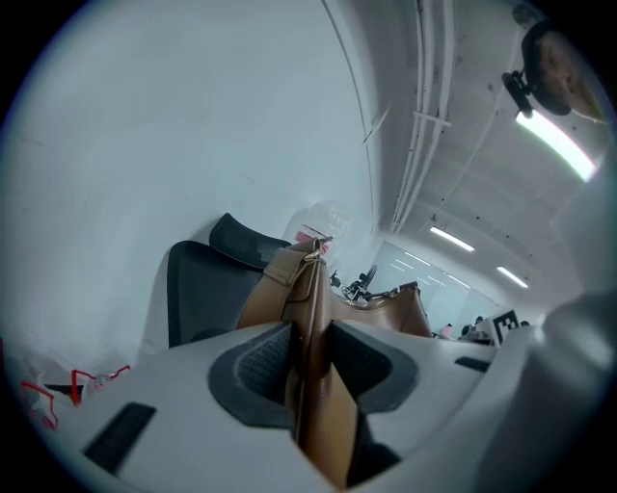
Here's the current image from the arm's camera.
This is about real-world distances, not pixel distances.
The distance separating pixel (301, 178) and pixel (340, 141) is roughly 17.4 inches.
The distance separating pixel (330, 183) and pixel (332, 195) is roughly 4.8 inches.
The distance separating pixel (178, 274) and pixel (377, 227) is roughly 166.0 inches.
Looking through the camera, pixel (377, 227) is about 150.9 inches away.
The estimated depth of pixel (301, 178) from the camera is 29.1 inches.
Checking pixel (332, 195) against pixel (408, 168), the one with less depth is pixel (332, 195).
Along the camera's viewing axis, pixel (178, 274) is 14.3 inches out.
